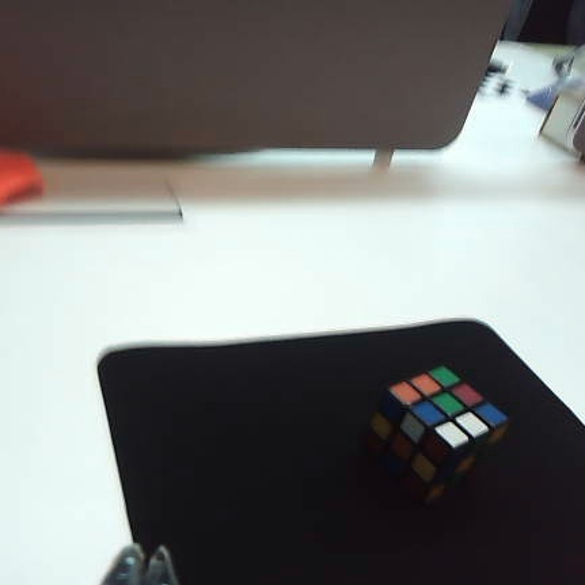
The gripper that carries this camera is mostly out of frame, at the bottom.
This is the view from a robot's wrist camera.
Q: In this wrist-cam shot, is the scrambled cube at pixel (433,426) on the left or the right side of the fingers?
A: Right
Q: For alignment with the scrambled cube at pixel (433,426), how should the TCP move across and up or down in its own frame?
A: 146 mm right, 157 mm down
